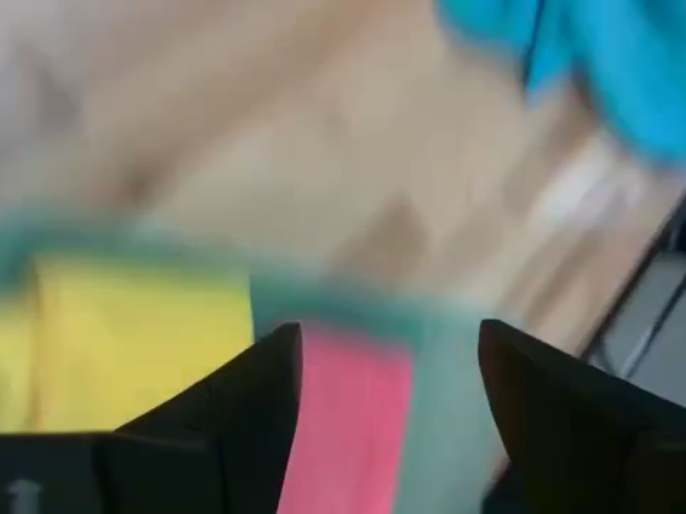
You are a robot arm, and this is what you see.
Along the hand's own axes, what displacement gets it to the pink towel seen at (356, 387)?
left 0.2 in, then down 4.6 in, then forward 5.8 in

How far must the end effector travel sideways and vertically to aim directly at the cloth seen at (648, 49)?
right 9.5 in, then up 3.6 in

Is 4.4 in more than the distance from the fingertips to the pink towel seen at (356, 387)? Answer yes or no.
no

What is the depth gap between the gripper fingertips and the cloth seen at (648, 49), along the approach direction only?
12.8 in

